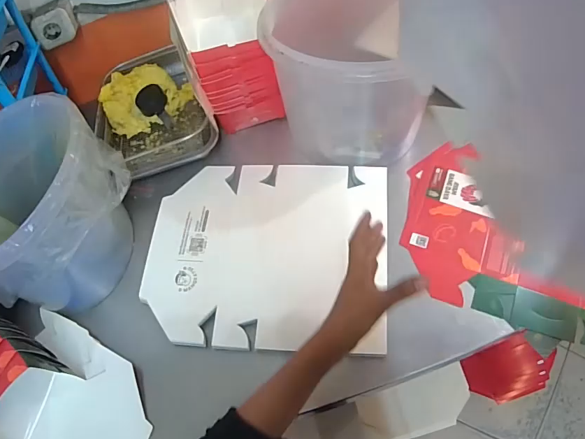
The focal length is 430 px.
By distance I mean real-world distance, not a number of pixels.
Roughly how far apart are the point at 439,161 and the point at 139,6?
61.6 cm

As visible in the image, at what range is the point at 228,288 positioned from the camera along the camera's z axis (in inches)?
22.28

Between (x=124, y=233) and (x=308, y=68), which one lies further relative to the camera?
(x=124, y=233)

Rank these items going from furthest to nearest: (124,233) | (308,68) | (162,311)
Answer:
1. (124,233)
2. (162,311)
3. (308,68)

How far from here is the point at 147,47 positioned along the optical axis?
0.824m

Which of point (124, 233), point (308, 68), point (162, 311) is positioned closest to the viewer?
point (308, 68)

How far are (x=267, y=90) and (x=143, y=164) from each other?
24.3 cm

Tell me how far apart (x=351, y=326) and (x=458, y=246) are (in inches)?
11.38

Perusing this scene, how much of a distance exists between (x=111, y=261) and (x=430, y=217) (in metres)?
0.470

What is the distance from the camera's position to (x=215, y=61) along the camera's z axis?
1.924ft

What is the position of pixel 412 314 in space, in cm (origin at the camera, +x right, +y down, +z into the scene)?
(15.4, 12.3, 53.2)

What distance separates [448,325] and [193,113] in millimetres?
540

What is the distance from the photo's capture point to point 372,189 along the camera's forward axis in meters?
0.614

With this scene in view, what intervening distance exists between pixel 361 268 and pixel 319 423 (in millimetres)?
968

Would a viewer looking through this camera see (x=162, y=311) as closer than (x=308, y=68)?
No

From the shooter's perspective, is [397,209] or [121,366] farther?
[397,209]

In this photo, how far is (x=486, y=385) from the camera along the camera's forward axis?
0.945 meters

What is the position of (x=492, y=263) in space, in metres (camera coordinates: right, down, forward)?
(0.278, 0.059, 0.552)

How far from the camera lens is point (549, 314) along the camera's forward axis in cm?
49.6

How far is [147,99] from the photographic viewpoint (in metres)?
0.726

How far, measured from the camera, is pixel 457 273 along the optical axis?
0.554 m

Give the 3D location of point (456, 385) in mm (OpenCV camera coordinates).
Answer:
(394, 404, 939)

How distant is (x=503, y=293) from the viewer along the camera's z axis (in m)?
0.530
